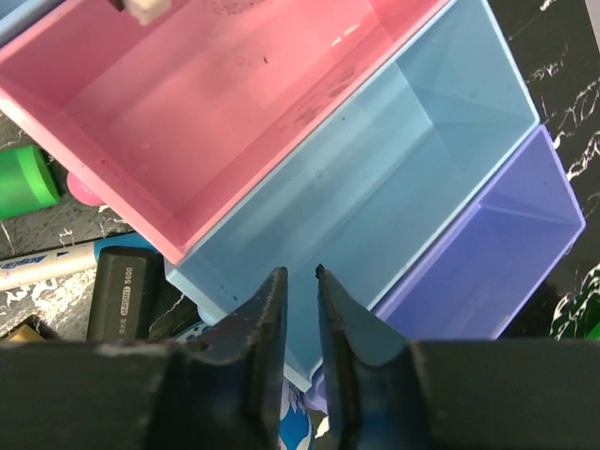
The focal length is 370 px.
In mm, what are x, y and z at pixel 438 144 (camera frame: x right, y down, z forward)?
(84, -49, 222)

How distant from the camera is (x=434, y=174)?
0.201 m

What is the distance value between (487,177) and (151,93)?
6.35 inches

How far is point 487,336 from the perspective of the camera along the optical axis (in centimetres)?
19.5

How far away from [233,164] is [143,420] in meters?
0.163

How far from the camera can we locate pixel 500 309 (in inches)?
7.91

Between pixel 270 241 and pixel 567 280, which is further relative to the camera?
pixel 567 280

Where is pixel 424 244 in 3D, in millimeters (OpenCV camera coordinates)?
(55, 9, 163)

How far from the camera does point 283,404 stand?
0.169 m

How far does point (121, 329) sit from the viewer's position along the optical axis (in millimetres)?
174

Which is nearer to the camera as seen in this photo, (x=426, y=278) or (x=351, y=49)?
(x=351, y=49)

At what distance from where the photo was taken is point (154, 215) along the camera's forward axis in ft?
0.462

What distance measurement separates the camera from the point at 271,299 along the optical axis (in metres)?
0.108

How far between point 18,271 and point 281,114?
0.143 m

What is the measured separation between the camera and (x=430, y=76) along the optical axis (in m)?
0.205

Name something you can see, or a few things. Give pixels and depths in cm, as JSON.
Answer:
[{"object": "pink bin", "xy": [235, 93], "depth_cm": 18.7}, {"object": "blue bin", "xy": [395, 159], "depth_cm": 22.8}, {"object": "purple bin", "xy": [499, 244], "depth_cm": 23.2}, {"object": "green marker", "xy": [22, 181], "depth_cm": 15.0}, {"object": "white marker", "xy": [45, 268], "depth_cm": 16.5}]

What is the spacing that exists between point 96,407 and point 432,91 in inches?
8.83

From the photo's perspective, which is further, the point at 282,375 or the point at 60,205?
the point at 60,205
